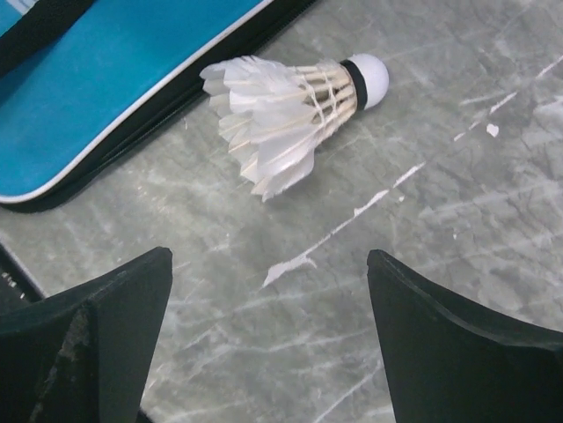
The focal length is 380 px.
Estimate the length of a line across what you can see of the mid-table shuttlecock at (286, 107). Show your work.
True size ≈ 8.7 cm
Endpoints: (226, 139), (378, 59)
Size in pixels = √((378 − 226)² + (139 − 59)²) = 172 px
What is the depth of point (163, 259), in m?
0.137
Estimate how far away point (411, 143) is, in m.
0.207
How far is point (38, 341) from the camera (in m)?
0.069
